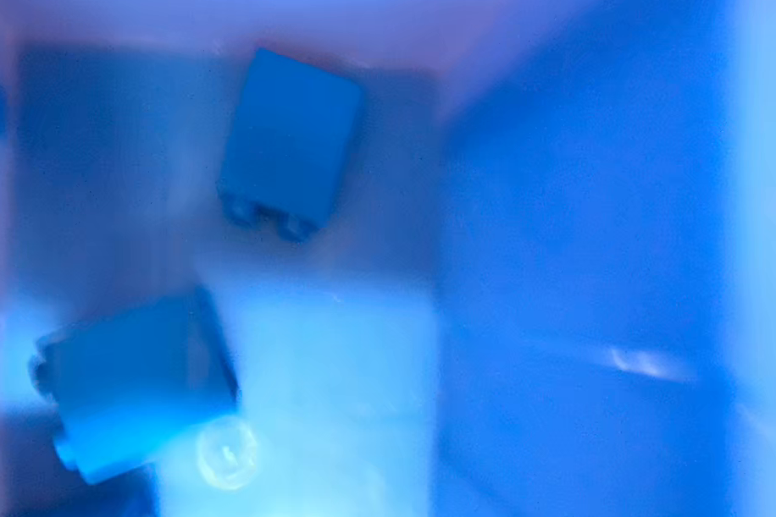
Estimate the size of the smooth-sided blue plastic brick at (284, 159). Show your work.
Actual size ≈ 3.9 cm
Edges: (270, 212), (311, 66)
Apparent size = √((311 - 270)² + (212 - 66)²) = 152 px
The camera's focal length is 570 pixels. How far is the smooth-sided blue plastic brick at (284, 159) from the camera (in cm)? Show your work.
Depth = focal length · actual size / apparent size = 570 · 3.9 / 152 = 14.6 cm
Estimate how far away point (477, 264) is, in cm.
15.1
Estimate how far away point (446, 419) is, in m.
0.17
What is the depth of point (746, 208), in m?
0.07
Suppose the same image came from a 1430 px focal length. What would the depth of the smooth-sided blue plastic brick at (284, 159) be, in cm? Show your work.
Depth = focal length · actual size / apparent size = 1430 · 3.9 / 152 = 36.7 cm
